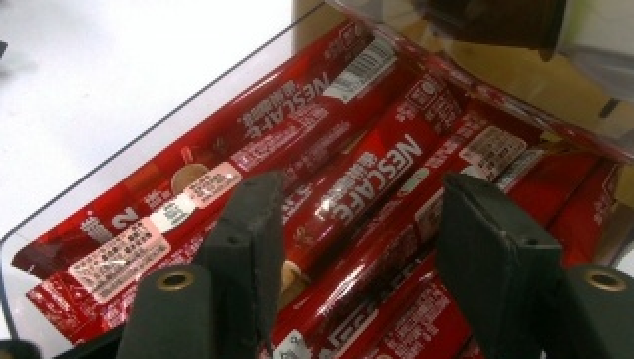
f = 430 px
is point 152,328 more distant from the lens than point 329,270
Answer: no
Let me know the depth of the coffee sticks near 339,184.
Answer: 13 cm
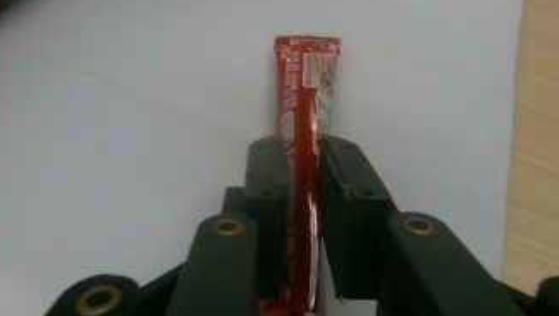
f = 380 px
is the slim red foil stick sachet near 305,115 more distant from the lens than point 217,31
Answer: no
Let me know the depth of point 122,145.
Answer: 13 cm
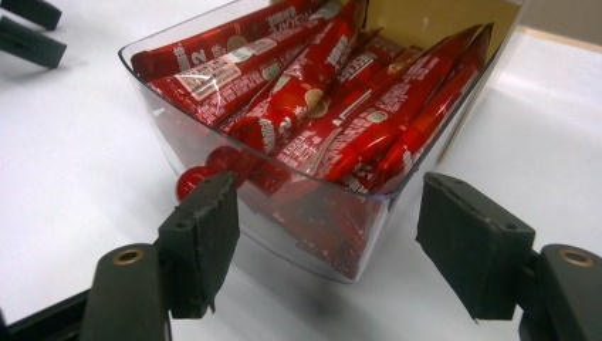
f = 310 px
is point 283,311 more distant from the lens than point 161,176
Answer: no
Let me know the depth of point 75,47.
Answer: 28 cm
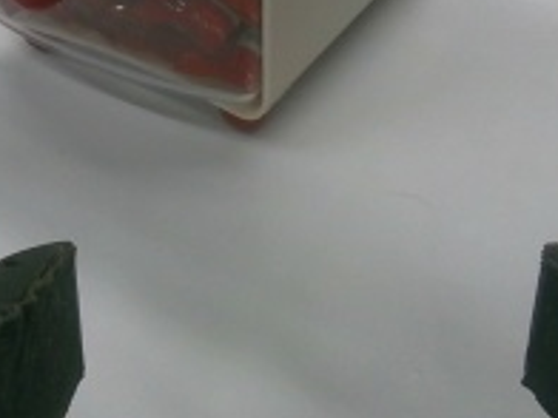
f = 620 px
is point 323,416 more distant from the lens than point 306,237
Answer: no
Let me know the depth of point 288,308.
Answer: 16 cm
